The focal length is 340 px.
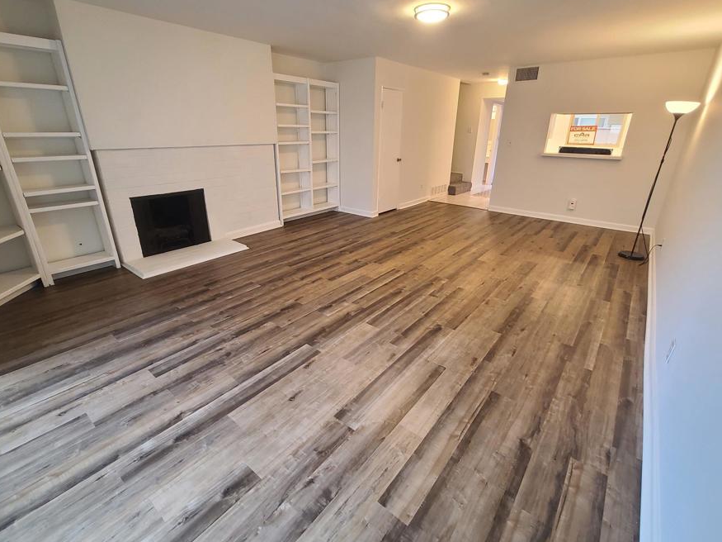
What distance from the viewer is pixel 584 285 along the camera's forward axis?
3.48 m

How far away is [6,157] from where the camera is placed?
2.81 meters

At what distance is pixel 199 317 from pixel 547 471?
8.43 feet

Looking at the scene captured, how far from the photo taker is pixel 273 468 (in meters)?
1.57

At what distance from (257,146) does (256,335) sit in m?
3.16

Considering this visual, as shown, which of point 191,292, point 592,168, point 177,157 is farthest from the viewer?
point 592,168

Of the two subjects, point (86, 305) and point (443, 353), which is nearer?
point (443, 353)

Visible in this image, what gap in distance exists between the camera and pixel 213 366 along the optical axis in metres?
2.22

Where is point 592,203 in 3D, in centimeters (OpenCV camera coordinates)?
(367, -108, 546)

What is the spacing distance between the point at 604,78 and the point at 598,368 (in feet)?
15.6

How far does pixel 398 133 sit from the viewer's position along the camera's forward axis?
596 cm

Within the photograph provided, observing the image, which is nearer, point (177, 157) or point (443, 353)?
point (443, 353)

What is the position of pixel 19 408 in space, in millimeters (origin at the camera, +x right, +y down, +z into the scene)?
(-1923, 770, 1859)

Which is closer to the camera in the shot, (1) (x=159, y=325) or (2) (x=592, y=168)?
(1) (x=159, y=325)

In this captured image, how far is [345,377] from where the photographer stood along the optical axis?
215 centimetres

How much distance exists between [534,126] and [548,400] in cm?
511

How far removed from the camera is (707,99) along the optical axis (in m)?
3.70

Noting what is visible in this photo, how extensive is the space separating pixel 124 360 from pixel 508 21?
4.45 m

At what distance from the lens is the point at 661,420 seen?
168cm

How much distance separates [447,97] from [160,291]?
648cm

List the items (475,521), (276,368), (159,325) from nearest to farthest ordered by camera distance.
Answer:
(475,521) → (276,368) → (159,325)

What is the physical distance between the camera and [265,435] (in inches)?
68.4

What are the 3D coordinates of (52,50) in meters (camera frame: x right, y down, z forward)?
(-2.79, -1.99, 2.93)
